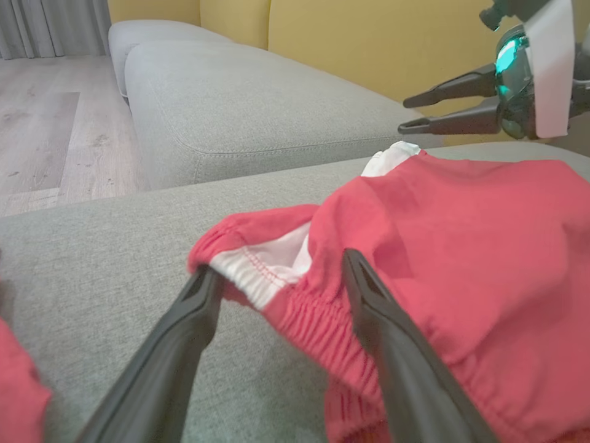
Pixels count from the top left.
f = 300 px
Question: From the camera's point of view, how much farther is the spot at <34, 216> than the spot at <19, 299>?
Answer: 6.7 cm.

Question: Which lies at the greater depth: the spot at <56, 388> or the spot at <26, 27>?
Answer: The spot at <26, 27>.

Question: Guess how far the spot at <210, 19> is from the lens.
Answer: 192.2 cm.

